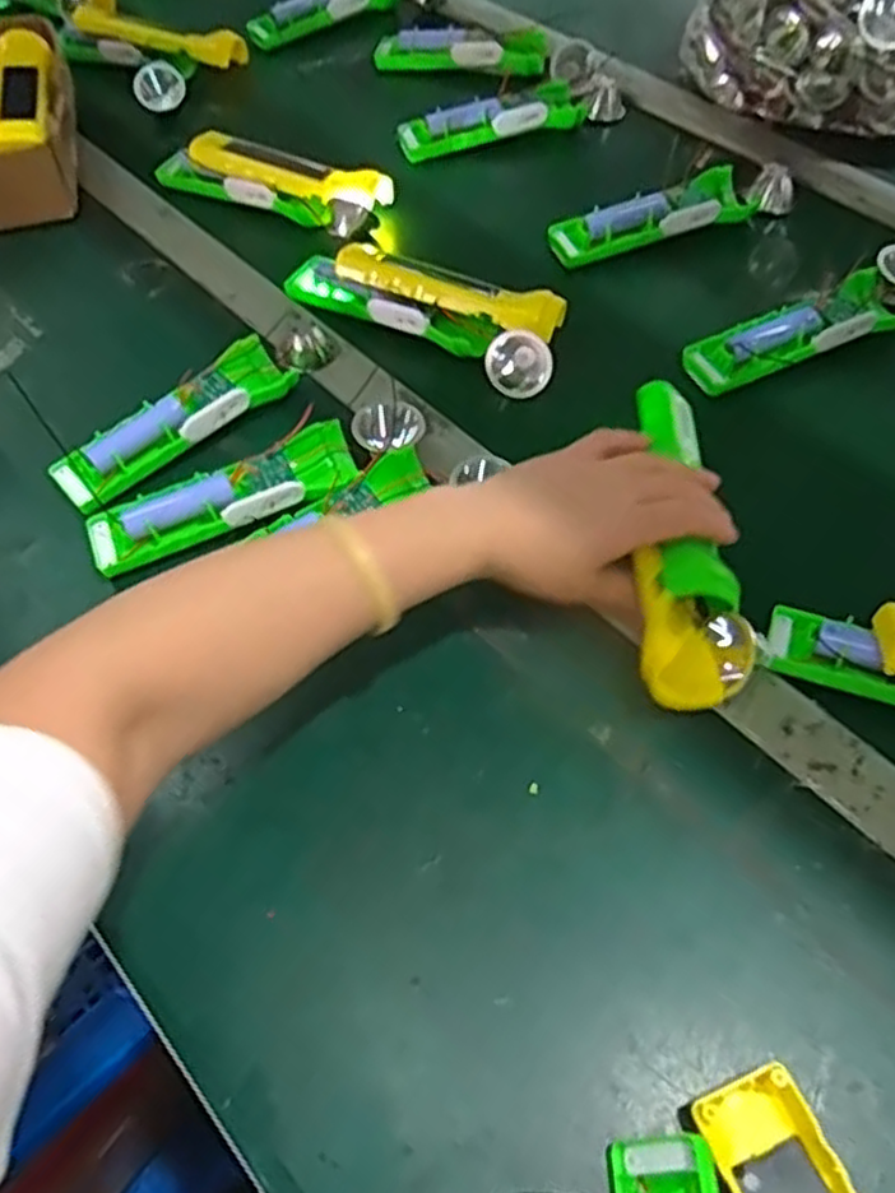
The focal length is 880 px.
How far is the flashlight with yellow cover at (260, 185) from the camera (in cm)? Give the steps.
Opposite edges: (172, 154), (390, 207)
Physical size ≈ 18.4 cm
Apparent size = √((390 - 172)² + (207 - 154)²) = 224 px
Depth = focal length × physical size / apparent size = 880 × 18.4 / 224 = 72.3 cm
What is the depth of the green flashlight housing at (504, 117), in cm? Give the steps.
Opposite edges: (398, 142), (586, 101)
Physical size ≈ 16.9 cm
Apparent size = √((586 - 398)² + (142 - 101)²) = 192 px
Depth = focal length × physical size / apparent size = 880 × 16.9 / 192 = 77.5 cm
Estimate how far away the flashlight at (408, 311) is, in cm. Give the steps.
Opposite edges: (284, 286), (553, 357)
Physical size ≈ 19.8 cm
Apparent size = √((553 - 284)² + (357 - 286)²) = 278 px
Depth = focal length × physical size / apparent size = 880 × 19.8 / 278 = 62.7 cm
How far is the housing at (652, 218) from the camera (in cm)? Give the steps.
Opposite edges: (555, 258), (756, 202)
Physical size ≈ 16.3 cm
Apparent size = √((756 - 555)² + (258 - 202)²) = 209 px
Depth = focal length × physical size / apparent size = 880 × 16.3 / 209 = 68.6 cm
